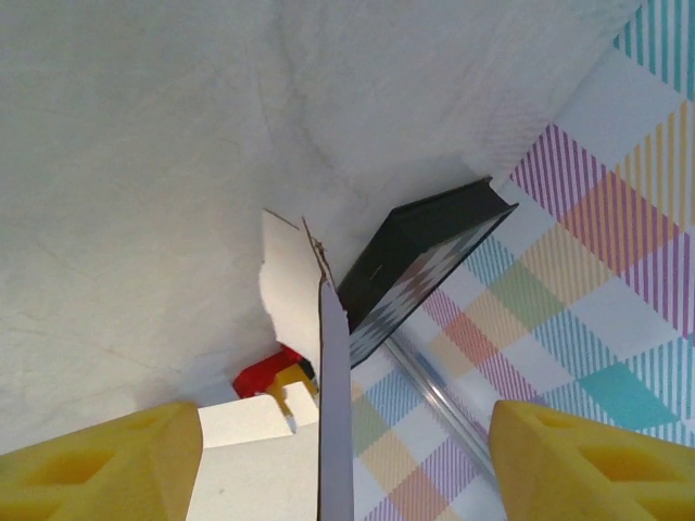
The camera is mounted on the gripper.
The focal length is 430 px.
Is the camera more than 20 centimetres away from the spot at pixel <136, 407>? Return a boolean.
True
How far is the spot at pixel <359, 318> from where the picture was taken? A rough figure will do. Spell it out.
Forty centimetres.
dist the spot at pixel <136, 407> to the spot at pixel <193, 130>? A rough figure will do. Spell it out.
Twenty-five centimetres.
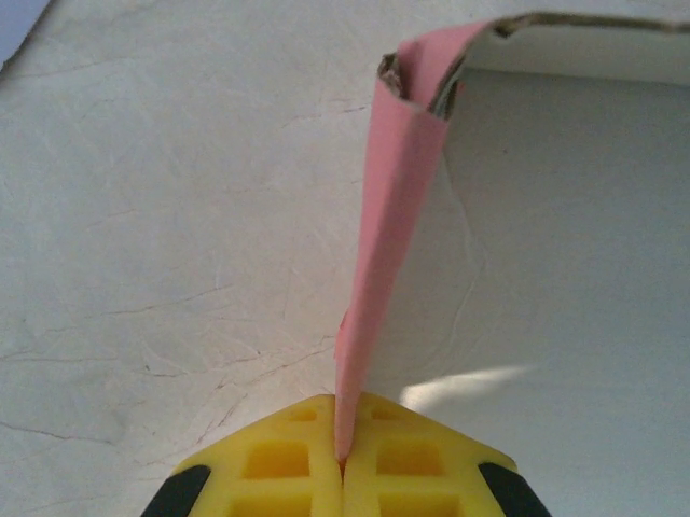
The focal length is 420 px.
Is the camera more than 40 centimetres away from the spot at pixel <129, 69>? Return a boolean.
False
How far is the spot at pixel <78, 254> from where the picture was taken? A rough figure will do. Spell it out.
Fourteen centimetres.
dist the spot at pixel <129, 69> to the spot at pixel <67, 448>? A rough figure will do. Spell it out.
Thirteen centimetres.
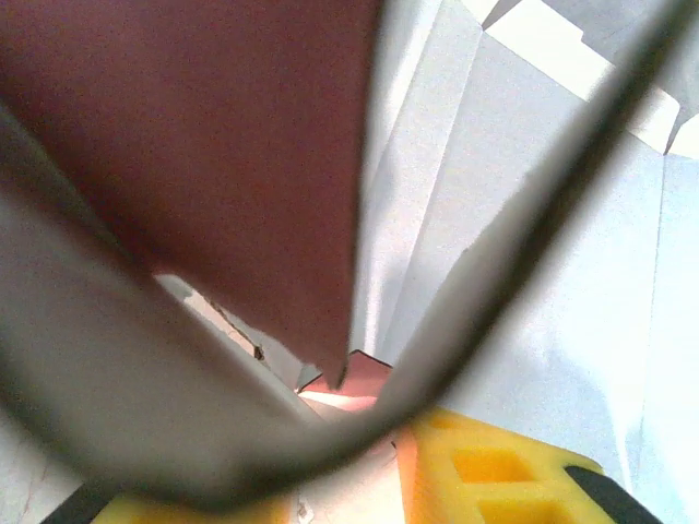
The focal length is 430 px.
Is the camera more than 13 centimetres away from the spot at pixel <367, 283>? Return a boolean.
True
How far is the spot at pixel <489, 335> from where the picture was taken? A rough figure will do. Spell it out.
Eighteen centimetres.
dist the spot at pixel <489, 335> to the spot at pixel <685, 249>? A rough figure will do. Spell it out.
Thirteen centimetres.
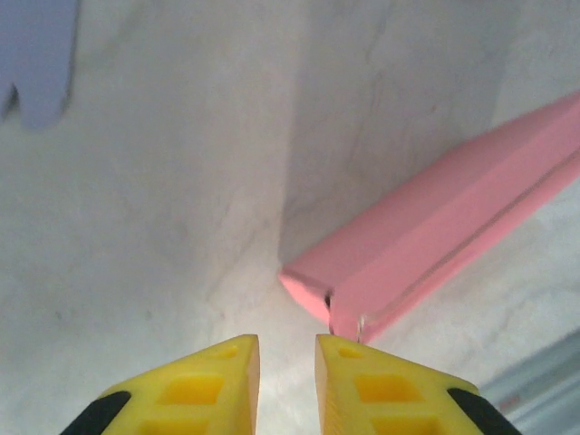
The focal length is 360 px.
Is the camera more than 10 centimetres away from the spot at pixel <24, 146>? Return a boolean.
True
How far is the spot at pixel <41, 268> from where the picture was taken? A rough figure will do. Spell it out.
Twenty-five centimetres.
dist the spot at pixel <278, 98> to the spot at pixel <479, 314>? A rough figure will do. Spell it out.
Twenty-five centimetres.
